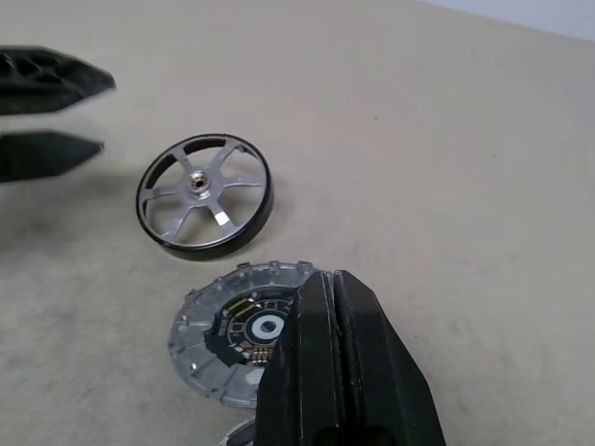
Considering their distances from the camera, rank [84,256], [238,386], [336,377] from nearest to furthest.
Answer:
[336,377], [238,386], [84,256]

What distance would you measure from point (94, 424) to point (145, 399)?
0.020m

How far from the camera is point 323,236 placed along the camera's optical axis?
9.09 inches

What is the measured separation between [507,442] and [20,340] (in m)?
0.207

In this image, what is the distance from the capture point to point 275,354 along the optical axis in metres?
0.072

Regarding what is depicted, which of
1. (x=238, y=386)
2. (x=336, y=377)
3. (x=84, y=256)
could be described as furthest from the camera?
(x=84, y=256)

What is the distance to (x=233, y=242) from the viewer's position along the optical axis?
0.204 meters

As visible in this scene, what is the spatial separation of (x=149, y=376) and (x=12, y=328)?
0.069 metres

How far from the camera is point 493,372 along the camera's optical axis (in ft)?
0.591

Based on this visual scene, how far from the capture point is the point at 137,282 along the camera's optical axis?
203 mm

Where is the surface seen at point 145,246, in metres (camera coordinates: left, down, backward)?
(0.082, 0.013, -0.219)

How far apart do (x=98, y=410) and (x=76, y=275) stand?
7.3 cm

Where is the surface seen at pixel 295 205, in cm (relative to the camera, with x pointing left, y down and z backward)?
(0.1, -1.0, -24.5)

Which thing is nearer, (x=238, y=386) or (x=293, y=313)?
(x=293, y=313)

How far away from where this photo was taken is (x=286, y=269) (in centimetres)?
20.2

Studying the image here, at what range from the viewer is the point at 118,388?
165 millimetres

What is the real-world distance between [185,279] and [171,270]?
10 mm

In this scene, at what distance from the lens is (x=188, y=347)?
0.166 meters

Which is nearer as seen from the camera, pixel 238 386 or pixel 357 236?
pixel 238 386

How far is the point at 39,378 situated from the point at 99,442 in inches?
1.57

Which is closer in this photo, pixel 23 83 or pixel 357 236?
pixel 23 83

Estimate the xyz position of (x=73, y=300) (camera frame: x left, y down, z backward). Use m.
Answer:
(0.107, 0.037, -0.193)

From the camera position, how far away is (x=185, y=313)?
181 millimetres
